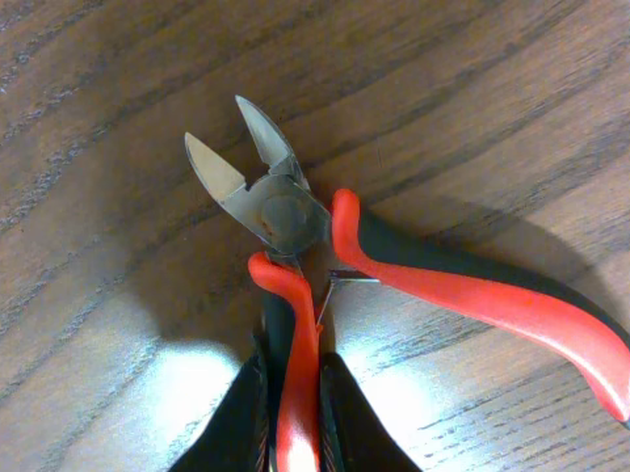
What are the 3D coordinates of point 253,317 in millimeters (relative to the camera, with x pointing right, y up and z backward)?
(-13, -18, -93)

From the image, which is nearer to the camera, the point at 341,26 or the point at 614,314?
the point at 341,26

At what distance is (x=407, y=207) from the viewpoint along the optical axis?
0.088 metres

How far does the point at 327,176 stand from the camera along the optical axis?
0.085 metres

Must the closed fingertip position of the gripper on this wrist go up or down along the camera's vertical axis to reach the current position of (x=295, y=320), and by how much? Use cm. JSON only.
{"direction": "up", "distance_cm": 1.7}

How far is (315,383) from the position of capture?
0.271 feet

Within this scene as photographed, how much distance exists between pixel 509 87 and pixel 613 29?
0.020 metres

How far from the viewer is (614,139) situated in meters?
0.087

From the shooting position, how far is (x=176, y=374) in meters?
0.096

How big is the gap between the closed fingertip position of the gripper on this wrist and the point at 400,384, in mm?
27

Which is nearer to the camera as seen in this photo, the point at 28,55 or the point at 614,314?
the point at 28,55

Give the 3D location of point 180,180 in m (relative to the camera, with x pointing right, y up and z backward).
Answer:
(-0.027, 0.011, -0.083)

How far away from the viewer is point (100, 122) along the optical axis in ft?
0.257

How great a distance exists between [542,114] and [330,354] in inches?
2.54

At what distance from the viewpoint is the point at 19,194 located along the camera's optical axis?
81 mm

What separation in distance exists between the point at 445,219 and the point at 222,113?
49mm

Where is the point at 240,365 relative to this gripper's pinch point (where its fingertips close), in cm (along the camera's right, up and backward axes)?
(-1.1, 0.5, -0.2)

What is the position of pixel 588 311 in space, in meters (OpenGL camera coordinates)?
(0.059, -0.016, -0.096)

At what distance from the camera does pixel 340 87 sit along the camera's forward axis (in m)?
0.080

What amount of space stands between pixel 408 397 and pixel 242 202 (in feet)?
0.199

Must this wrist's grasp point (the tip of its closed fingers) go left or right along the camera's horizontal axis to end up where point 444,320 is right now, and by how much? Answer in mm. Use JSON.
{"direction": "right", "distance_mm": 35}

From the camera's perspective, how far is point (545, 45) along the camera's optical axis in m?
0.081

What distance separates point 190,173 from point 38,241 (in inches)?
1.39

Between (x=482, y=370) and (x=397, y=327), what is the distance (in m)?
0.024
